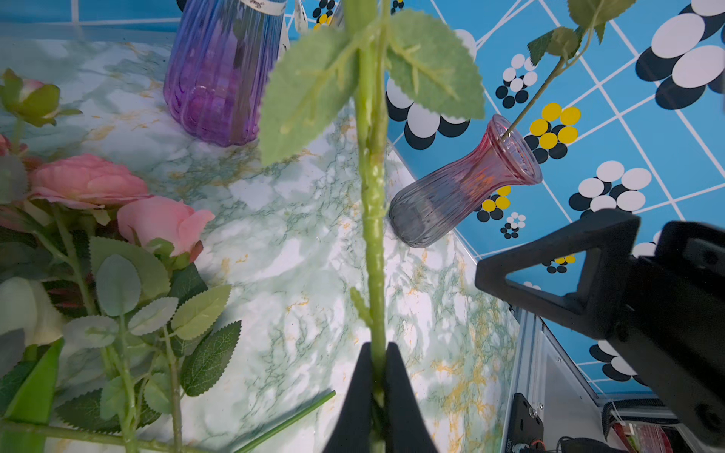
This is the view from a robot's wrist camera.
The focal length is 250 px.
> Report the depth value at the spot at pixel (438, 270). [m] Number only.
0.472
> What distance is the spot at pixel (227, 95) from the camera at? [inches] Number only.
10.7
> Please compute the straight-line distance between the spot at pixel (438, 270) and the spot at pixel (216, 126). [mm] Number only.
401
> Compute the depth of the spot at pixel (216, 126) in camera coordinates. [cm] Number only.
29.4
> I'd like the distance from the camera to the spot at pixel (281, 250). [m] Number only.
0.311
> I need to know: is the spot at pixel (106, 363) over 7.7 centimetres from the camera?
yes
